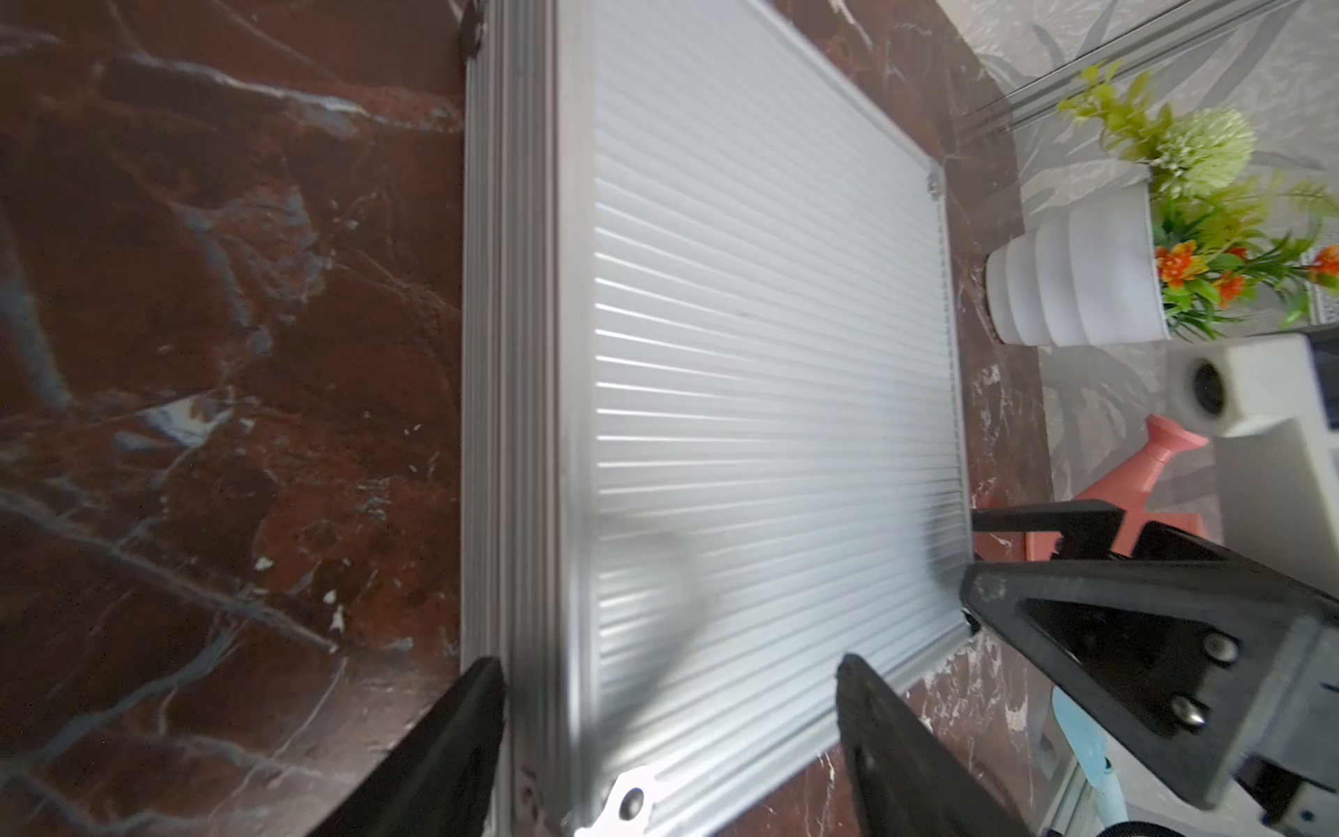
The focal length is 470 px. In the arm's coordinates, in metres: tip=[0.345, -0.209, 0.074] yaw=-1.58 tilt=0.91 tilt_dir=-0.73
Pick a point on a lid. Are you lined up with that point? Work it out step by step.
Lid: pixel (762, 362)
Spot straight below the gripper: (644, 671)
Offset right in the picture ≈ 0.033 m
Offset up in the picture ≈ 0.068 m
Picture right, in the arm's axes = (cos(yaw), sin(yaw)) = (cos(-1.58), sin(-1.58)) = (-0.009, -1.000)
Picture up, in the arm's axes = (-sin(yaw), cos(yaw)) = (1.000, -0.009)
Move = offset right · picture right + offset up · picture up = 0.033 · (-0.009, -1.000) + 0.068 · (1.000, -0.009) = (0.068, -0.034) m
Goal = tip + move = (0.345, -0.209) + (0.068, -0.034) = (0.413, -0.243) m
Distance to move = √(0.068² + (-0.034)²) = 0.076 m
Lined up (within 0.02 m)? 0.076 ≥ 0.02, so no
